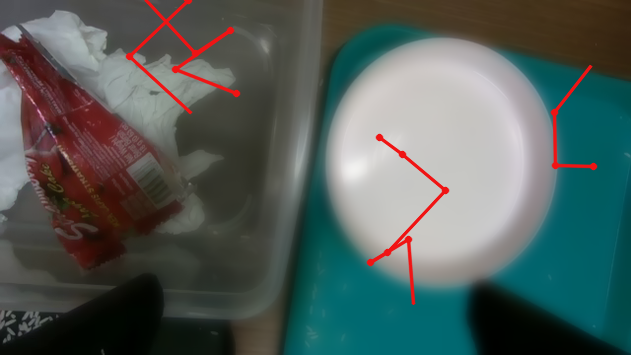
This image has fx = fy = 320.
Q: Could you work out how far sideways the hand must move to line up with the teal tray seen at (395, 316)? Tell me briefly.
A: My estimate is 65 millimetres right.
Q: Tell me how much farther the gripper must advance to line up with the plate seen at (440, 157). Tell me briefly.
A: Approximately 171 millimetres.
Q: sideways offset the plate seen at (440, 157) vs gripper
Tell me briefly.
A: Probably 102 millimetres right.
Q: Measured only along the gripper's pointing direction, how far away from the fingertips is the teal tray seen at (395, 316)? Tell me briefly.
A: About 113 millimetres, forward only.
